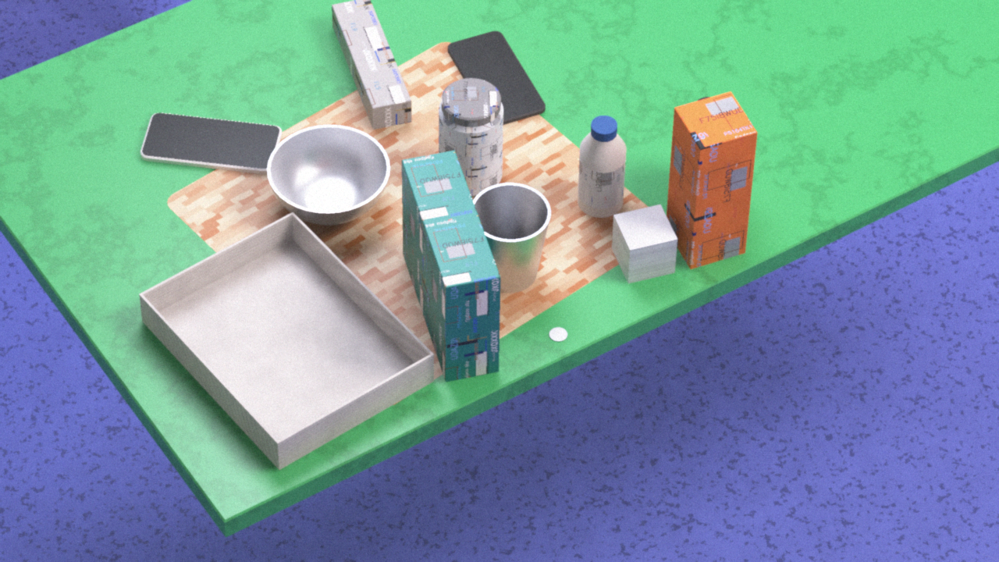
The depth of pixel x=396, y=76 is 3.81 m.
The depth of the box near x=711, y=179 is 3.56 m.
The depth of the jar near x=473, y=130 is 3.65 m.
